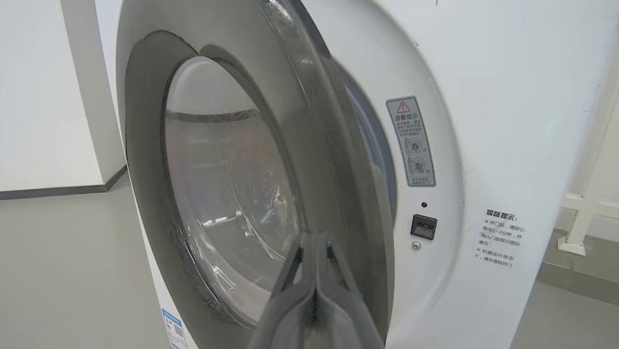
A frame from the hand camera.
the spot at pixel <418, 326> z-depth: 330mm
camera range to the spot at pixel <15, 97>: 1589mm
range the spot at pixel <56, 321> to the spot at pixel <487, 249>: 1063mm
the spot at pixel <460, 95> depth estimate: 262mm
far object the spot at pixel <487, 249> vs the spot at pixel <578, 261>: the spot at pixel <578, 261>
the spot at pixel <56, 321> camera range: 823mm
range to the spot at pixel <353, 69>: 323mm
